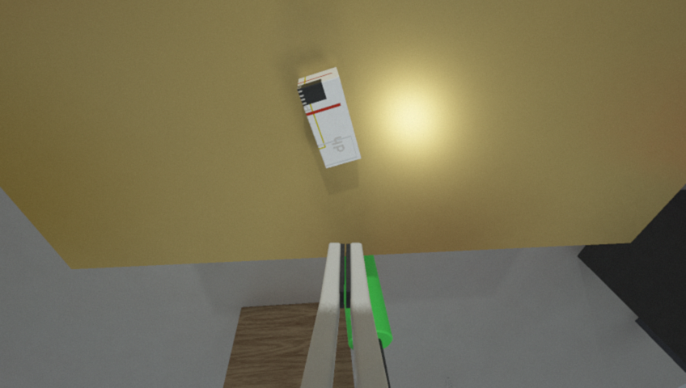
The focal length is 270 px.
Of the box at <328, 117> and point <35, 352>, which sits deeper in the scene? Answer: Point <35, 352>
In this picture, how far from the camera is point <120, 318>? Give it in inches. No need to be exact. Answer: 63 in
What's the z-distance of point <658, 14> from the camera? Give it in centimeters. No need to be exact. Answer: 25 cm
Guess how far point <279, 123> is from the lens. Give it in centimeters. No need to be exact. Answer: 28 cm
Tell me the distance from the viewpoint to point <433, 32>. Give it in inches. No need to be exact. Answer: 10 in
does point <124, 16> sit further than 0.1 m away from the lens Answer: Yes
